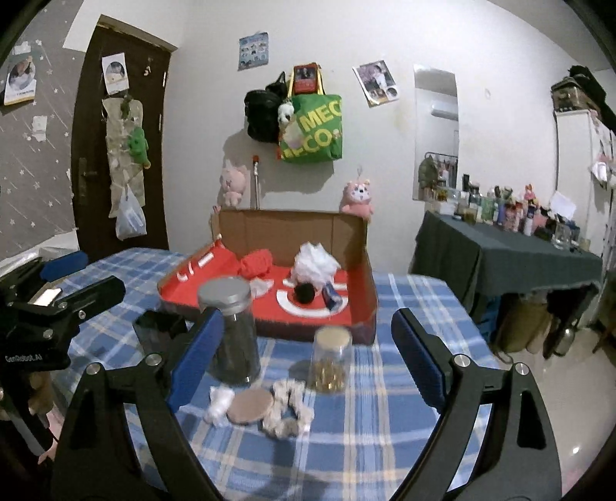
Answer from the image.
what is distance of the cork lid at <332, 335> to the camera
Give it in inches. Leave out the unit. 9.3
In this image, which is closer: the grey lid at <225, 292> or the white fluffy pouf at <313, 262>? grey lid
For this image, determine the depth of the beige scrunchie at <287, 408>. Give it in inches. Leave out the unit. 8.5
